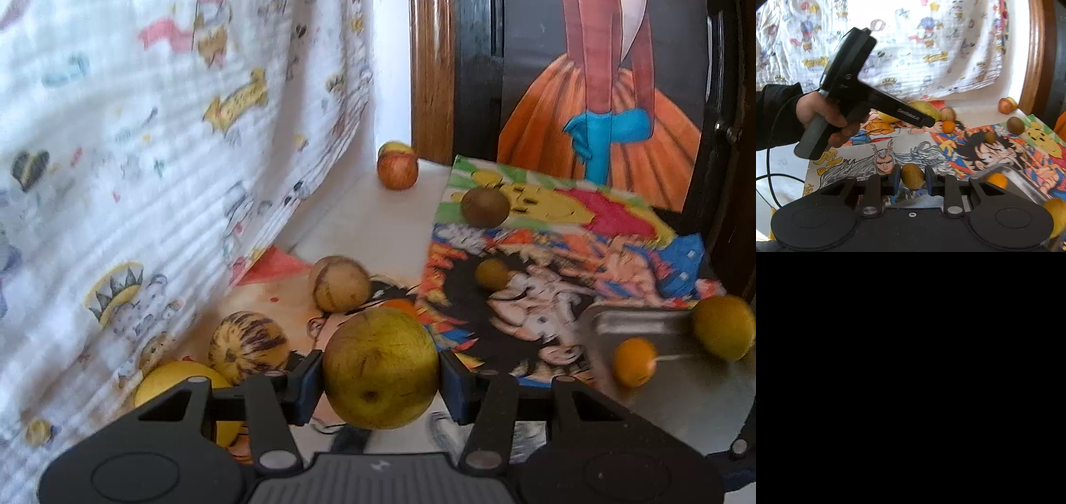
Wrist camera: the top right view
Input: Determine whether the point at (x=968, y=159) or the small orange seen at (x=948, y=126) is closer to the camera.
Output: point at (x=968, y=159)
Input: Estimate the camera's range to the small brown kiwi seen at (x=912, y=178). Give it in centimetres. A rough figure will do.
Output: 13
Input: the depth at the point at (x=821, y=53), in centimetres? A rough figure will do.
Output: 25
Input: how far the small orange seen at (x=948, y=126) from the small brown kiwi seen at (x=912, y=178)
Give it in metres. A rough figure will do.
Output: 0.23
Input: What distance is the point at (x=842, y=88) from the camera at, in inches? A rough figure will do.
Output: 5
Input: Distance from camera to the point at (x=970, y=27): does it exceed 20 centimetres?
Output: Yes
